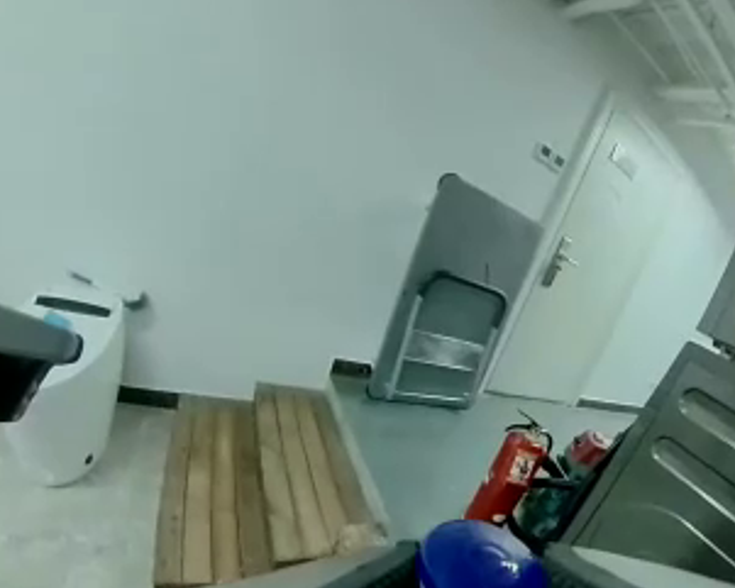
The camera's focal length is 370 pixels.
- sensor-to-pixel (430,81) distance: 1.64 m.
- sensor-to-pixel (575,323) distance: 2.29 m.
- sensor-to-pixel (721,191) distance: 2.32 m.
